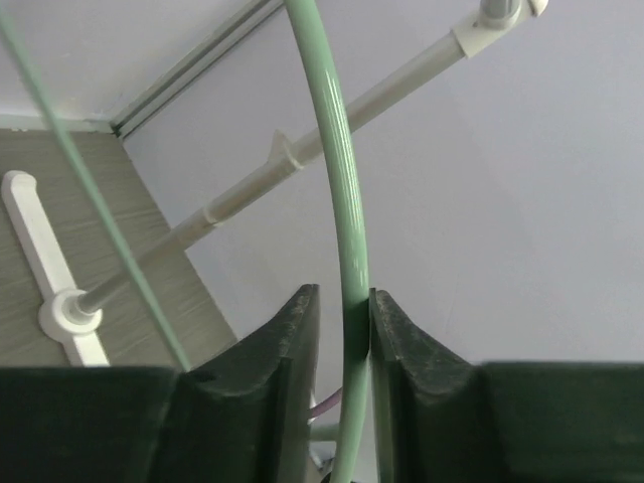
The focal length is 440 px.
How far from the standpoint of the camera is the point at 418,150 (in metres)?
0.651

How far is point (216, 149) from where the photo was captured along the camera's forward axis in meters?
0.751

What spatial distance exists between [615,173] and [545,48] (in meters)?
0.197

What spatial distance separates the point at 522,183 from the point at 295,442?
0.606 m

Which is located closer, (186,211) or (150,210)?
(150,210)

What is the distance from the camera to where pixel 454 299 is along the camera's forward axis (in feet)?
2.210

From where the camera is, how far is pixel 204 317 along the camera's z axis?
71.9cm

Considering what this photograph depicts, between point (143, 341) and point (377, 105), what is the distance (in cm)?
45.8

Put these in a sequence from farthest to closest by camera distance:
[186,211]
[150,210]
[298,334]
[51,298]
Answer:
[186,211] → [150,210] → [51,298] → [298,334]

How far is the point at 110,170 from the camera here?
70.6 centimetres

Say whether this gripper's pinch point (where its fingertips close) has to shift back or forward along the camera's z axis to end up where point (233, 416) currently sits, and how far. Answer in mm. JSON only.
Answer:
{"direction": "back", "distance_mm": 99}

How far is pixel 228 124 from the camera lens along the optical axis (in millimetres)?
735

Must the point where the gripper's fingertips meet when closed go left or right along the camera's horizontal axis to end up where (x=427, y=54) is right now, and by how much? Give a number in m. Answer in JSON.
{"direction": "right", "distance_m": 0.069}

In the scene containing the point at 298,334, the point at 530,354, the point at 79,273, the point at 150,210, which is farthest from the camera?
the point at 150,210

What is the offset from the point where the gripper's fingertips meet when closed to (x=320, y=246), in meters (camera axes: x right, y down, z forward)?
(-0.007, -0.011, 0.575)

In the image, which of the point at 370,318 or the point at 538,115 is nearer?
the point at 370,318

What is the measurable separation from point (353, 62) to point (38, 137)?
45.9 cm

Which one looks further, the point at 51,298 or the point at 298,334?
the point at 51,298

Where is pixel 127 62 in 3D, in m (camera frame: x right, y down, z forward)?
(-0.283, -0.260, 0.648)

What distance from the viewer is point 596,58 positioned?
0.561m

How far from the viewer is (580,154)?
0.586 m

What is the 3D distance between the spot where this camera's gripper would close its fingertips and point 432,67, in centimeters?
22.7

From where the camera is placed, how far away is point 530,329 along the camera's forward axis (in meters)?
0.646

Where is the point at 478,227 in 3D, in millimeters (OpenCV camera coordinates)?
(237, -20, 644)

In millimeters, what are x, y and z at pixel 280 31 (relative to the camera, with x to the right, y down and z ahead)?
(-64, -326, 680)

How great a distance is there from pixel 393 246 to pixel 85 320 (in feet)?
1.418

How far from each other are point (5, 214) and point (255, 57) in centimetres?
41.1
